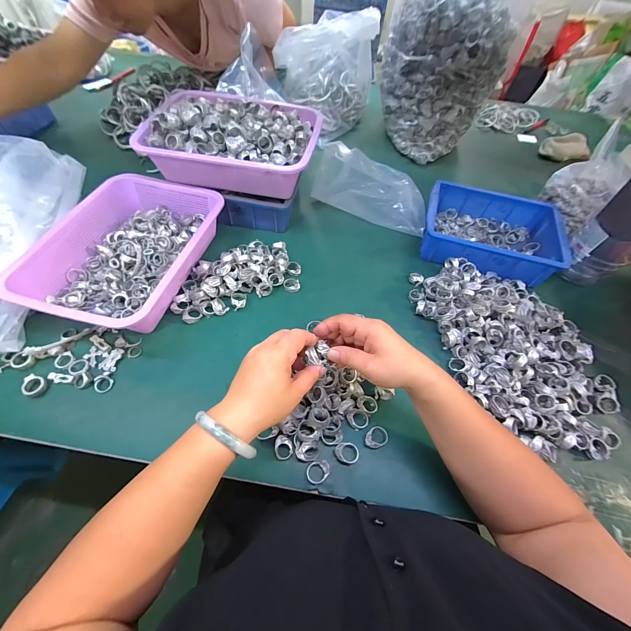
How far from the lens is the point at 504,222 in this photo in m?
0.595

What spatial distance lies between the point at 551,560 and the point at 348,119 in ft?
3.114

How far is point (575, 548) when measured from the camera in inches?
9.56

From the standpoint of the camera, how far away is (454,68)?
617mm

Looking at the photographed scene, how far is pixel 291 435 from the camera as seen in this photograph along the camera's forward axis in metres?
0.367

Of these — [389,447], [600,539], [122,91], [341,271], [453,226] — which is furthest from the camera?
[122,91]

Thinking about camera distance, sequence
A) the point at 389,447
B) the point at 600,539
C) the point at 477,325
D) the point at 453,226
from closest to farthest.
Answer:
the point at 600,539
the point at 389,447
the point at 477,325
the point at 453,226

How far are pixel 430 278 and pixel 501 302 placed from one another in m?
0.119

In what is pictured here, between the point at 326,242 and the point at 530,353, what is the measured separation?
393 millimetres

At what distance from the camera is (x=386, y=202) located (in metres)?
0.585

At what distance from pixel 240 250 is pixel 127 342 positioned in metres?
0.241

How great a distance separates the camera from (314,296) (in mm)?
510

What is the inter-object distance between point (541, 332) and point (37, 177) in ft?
2.860

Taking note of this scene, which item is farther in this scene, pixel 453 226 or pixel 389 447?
pixel 453 226

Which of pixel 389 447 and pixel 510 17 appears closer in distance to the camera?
pixel 389 447

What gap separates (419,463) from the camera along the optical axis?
1.239ft

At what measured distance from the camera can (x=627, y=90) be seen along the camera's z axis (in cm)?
131.1

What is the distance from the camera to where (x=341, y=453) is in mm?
363

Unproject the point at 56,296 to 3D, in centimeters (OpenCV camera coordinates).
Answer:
(-40.5, -3.0, 44.4)

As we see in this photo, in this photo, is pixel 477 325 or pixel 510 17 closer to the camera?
pixel 477 325

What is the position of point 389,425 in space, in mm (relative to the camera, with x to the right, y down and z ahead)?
(103, 154, 397)

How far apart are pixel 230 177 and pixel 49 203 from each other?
293 millimetres

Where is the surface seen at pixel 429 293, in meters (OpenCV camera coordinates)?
(0.199, -0.038, 0.499)
